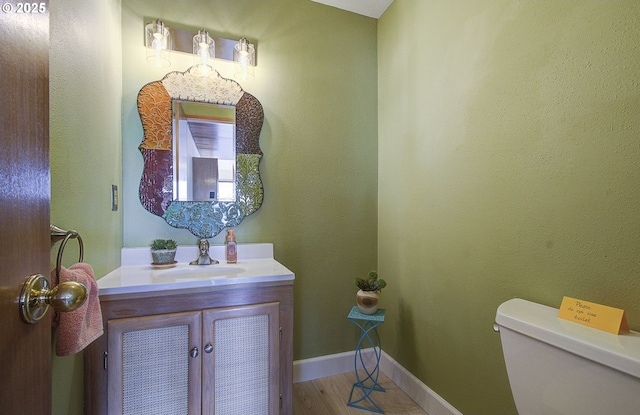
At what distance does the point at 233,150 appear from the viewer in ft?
5.62

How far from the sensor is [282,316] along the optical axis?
4.35 feet

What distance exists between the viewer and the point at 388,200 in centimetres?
194

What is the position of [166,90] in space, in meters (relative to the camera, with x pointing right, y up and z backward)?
(-0.86, 0.66, -1.58)

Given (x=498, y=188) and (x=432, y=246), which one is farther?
(x=432, y=246)

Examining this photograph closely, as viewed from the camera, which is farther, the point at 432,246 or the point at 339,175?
the point at 339,175

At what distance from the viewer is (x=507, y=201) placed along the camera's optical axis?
117 centimetres

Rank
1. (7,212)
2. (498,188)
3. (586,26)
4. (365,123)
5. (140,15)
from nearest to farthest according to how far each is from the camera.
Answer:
(7,212), (586,26), (498,188), (140,15), (365,123)

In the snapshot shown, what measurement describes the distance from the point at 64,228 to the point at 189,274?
22.7 inches

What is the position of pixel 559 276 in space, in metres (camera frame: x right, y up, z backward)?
(0.85, -0.24, -1.00)

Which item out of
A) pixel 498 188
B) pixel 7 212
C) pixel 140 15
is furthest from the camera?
pixel 140 15

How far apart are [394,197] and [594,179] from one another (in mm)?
1043

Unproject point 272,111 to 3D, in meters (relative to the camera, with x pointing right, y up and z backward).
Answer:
(-0.30, 0.61, -1.79)

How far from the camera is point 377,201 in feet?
6.76

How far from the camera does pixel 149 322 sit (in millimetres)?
1124

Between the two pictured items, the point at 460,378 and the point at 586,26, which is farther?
the point at 460,378

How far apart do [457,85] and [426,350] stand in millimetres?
1437

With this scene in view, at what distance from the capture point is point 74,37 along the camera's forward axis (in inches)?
39.8

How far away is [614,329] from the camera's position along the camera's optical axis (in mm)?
800

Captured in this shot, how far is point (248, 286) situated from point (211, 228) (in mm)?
564

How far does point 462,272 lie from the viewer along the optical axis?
1.38 metres

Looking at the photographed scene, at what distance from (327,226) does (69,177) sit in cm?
134

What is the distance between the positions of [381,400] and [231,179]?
1601mm
